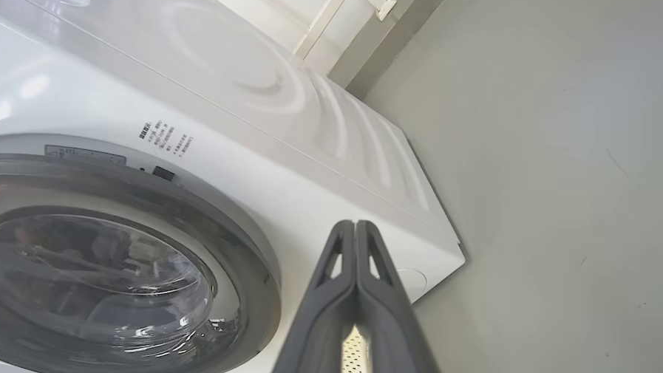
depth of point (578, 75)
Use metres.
Point (578, 75) sits about 0.526 metres away.
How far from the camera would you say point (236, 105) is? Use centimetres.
It's roughly 41.8 centimetres from the lens.
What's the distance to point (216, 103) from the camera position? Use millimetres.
I'd estimate 396 millimetres.
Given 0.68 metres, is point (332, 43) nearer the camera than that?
no
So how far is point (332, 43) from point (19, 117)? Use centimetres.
About 97.1 centimetres.
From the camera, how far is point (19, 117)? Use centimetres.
Point (19, 117) sits about 33.2 centimetres away.
